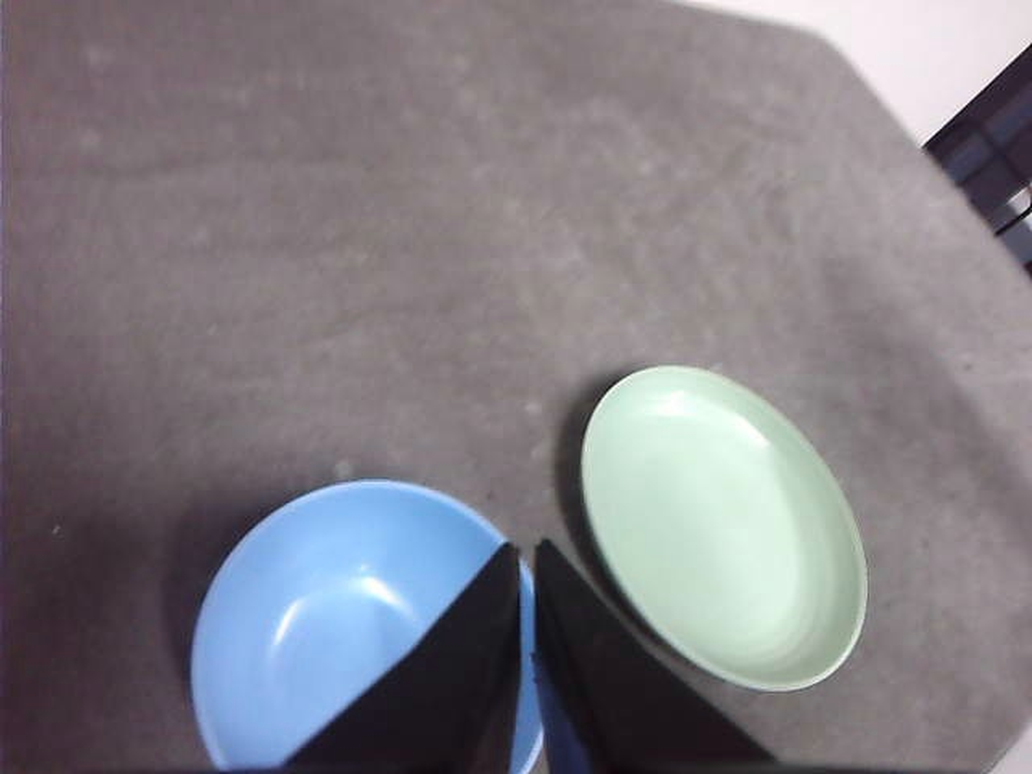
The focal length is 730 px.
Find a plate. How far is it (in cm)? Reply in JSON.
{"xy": [721, 523], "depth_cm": 45.3}
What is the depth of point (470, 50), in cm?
61.4
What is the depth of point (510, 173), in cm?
55.0
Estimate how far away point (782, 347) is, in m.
0.59
